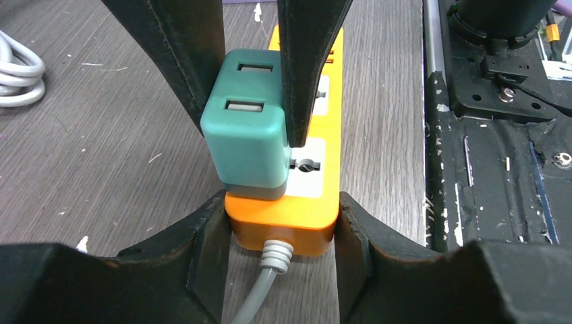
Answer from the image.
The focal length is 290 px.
> Relative to where the orange socket strip is in the frame, is the teal plug up or down?
up
> Does the width of the teal plug exceed 1.8 inches? Write 1 for yes and 0 for no.
0
